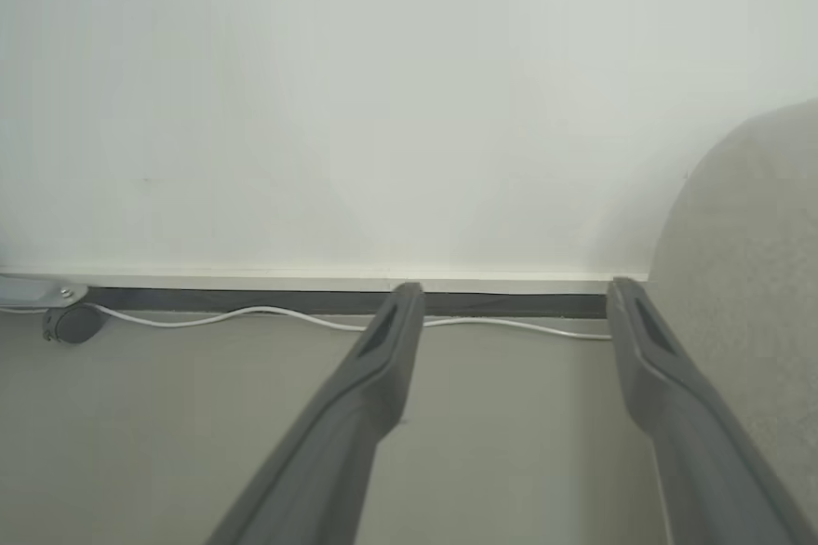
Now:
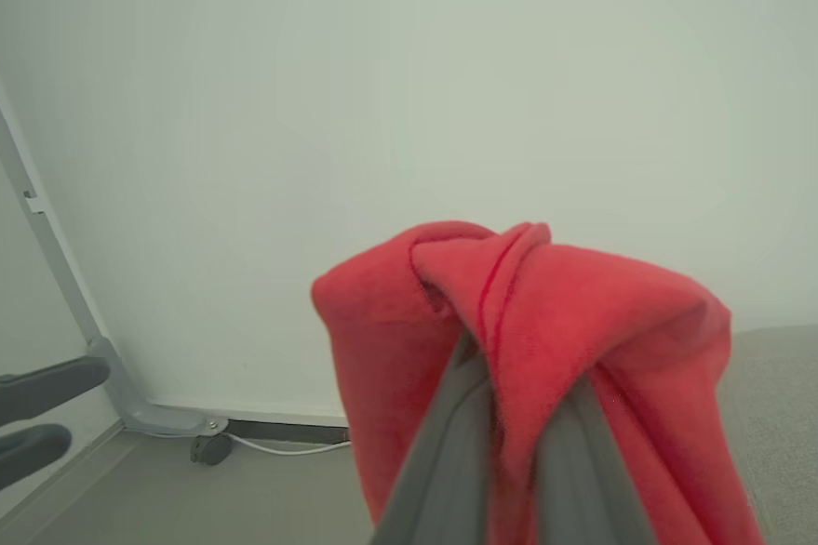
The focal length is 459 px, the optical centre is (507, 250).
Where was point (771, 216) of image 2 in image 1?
out of view
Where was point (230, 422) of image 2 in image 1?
[91, 290]
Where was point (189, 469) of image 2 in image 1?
[46, 350]
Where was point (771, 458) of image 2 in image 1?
out of view
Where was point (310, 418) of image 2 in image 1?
[197, 280]
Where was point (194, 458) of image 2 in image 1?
[48, 335]
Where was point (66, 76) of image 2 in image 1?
out of view
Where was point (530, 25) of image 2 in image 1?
out of view
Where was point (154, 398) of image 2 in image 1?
out of view
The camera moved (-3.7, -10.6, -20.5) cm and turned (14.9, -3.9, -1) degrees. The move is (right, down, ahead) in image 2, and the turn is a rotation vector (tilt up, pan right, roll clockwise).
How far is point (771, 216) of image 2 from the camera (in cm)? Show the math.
In image 1: out of view, so can't triangulate
Estimated depth ≈ 58.4 cm
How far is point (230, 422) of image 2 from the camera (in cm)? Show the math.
In image 1: (91, 290)
Lens distortion: too large to triangulate
Estimated depth ≈ 87.1 cm
